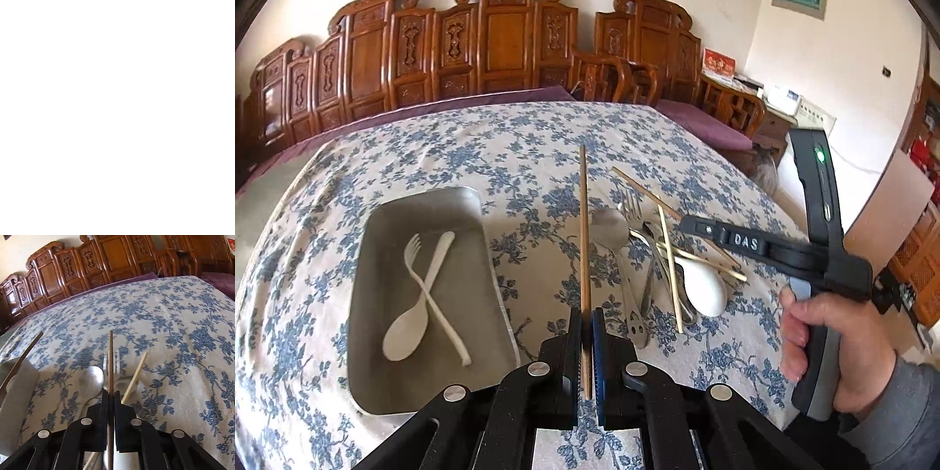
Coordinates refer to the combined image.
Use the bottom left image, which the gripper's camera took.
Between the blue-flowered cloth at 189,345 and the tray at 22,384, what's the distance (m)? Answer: ~0.309 meters
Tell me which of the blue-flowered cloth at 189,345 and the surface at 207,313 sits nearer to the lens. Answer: The blue-flowered cloth at 189,345
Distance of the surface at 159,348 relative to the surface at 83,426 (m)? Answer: ~0.188 meters
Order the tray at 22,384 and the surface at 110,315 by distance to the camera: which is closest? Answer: The tray at 22,384
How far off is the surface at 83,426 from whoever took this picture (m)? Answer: ~0.070 meters
